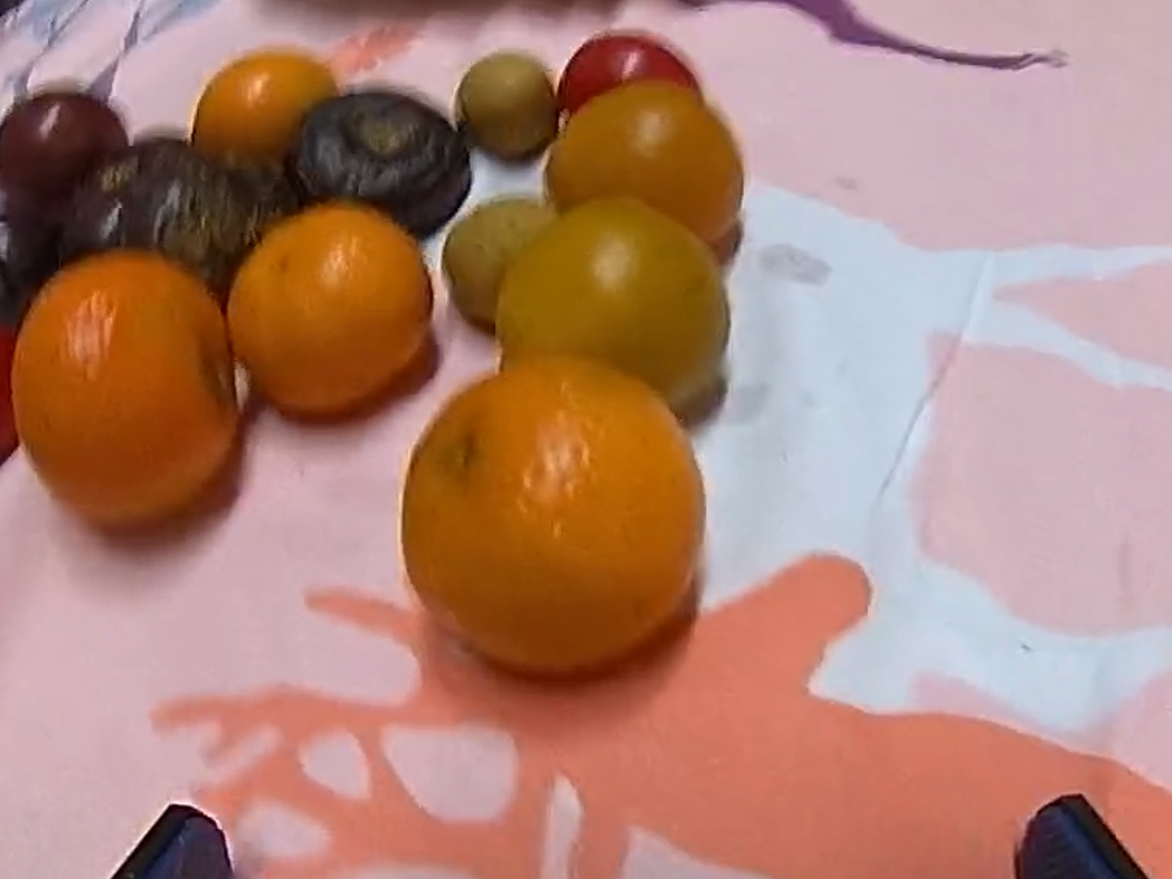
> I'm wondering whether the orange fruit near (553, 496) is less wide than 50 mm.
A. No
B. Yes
B. Yes
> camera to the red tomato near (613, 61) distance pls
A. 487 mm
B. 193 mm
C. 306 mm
B. 193 mm
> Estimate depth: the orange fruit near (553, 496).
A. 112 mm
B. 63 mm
A. 112 mm
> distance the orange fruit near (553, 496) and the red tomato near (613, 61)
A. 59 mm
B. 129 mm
B. 129 mm
